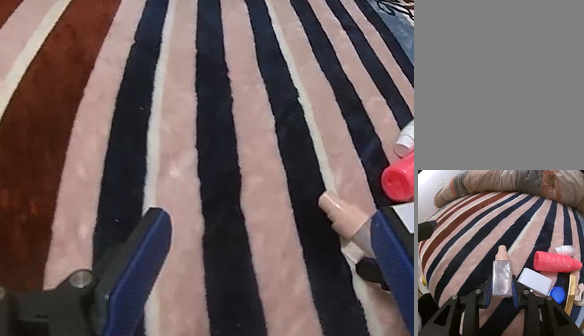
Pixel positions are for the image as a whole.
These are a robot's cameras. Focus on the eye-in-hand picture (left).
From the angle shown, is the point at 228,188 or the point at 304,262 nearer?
the point at 304,262

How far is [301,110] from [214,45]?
4.94 inches

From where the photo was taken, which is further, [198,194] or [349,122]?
[349,122]

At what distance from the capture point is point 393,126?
294mm

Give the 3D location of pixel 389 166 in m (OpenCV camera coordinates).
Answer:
(0.147, 0.002, 0.238)

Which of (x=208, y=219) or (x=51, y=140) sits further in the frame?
(x=51, y=140)

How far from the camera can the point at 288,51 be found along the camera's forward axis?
13.84 inches

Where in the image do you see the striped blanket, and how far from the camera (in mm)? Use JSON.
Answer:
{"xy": [112, 110], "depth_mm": 272}

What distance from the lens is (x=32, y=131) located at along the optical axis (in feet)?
0.814

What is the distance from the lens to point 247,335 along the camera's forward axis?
0.586 ft

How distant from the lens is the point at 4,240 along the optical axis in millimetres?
193

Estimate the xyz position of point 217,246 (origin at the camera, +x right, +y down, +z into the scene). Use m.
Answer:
(0.006, 0.051, 0.212)

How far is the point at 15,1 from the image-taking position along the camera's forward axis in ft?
1.194

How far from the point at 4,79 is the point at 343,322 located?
0.355 m

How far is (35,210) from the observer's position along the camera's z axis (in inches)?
8.27

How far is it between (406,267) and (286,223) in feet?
0.466

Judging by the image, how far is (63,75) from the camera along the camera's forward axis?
291 millimetres

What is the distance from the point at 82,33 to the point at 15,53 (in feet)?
0.272
